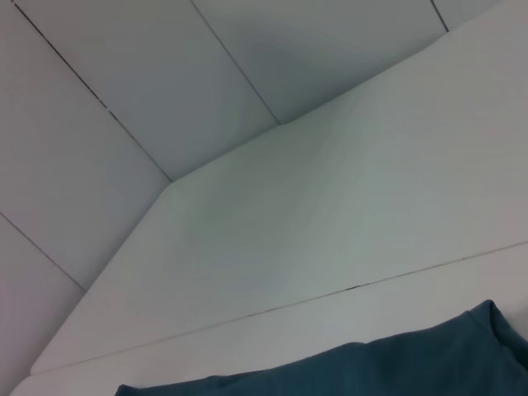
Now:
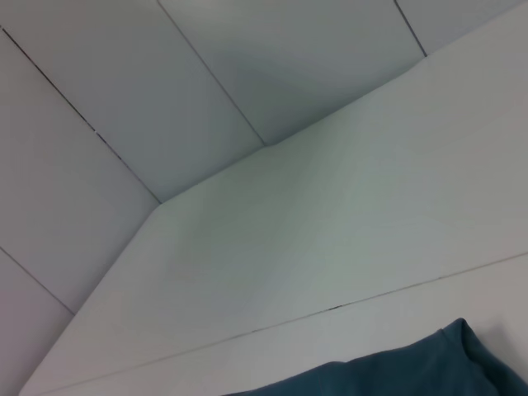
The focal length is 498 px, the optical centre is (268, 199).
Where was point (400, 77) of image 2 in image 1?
[420, 54]
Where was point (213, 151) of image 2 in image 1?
[225, 129]
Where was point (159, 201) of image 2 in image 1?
[170, 180]
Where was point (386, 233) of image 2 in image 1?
[406, 213]
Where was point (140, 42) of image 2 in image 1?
[152, 16]
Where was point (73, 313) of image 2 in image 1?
[84, 289]
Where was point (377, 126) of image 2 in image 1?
[396, 104]
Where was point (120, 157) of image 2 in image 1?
[131, 135]
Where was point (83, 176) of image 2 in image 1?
[94, 153]
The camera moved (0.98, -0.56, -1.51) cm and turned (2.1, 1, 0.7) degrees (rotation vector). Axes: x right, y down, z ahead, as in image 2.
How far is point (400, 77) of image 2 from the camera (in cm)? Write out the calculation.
In image 1: (420, 54)
Lens distortion: small
Without the rotation = (420, 54) rotated by (-2.1, -1, -0.7) degrees = (407, 73)
Parallax in x = 407 - 400 = 7 px, too small to triangulate
Depth by eye ≈ 95.5 cm
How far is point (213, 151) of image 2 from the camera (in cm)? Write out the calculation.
In image 1: (225, 129)
Lens distortion: small
Without the rotation = (225, 129) rotated by (-2.1, -1, -0.7) degrees = (216, 148)
Parallax in x = 216 - 213 = 3 px, too small to triangulate
Depth by eye ≈ 121.1 cm
